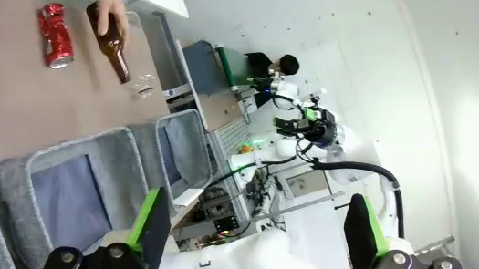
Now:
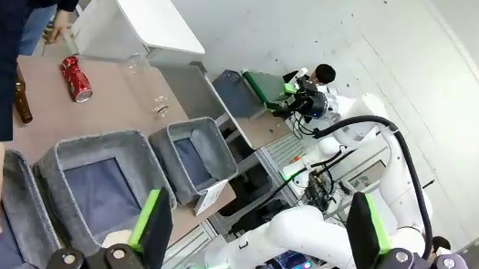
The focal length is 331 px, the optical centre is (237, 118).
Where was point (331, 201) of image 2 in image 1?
[266, 196]
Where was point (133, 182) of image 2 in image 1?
[105, 188]
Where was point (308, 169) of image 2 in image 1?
[258, 164]
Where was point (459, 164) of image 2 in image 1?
hidden
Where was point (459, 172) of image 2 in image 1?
hidden
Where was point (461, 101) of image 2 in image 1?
[411, 131]
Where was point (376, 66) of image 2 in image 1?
[340, 72]
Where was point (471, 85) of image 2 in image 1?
[425, 119]
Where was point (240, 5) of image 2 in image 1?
out of view
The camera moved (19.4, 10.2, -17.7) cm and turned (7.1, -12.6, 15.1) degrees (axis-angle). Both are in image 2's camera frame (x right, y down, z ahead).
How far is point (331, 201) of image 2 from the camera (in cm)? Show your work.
Same point in image 1: (266, 196)
Lens distortion: too large to triangulate
Depth ≈ 239.3 cm
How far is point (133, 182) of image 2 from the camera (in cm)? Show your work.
Same point in image 1: (105, 188)
Lens distortion: too large to triangulate
Depth ≈ 79.8 cm
